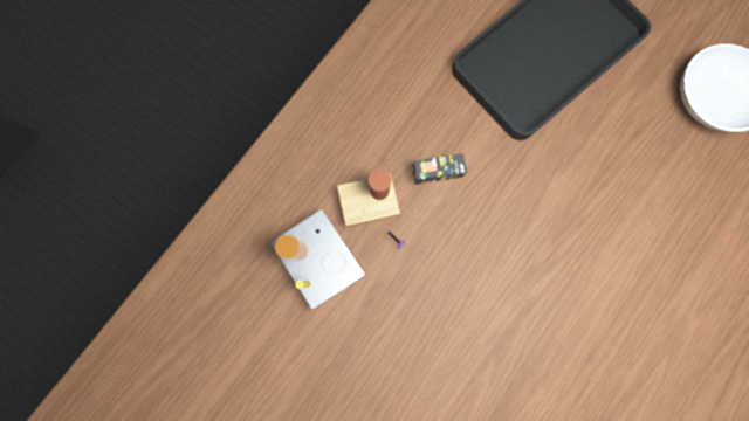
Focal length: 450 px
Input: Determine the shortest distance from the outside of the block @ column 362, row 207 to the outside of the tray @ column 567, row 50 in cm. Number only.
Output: 16
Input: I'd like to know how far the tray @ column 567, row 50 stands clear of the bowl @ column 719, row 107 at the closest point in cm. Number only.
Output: 6
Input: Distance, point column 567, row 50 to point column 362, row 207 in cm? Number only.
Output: 36
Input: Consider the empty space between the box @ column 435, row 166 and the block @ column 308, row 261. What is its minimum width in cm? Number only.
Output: 12
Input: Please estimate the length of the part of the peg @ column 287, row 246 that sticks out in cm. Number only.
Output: 7
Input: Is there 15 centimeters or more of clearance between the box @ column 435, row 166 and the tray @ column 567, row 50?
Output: no
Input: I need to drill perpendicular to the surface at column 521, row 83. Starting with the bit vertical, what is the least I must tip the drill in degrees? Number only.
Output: 0
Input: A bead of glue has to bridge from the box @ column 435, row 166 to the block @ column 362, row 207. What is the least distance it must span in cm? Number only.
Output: 3
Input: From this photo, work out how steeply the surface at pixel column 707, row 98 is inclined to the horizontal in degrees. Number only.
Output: 0
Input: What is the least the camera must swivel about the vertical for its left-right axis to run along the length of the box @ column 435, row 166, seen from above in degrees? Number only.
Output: 9
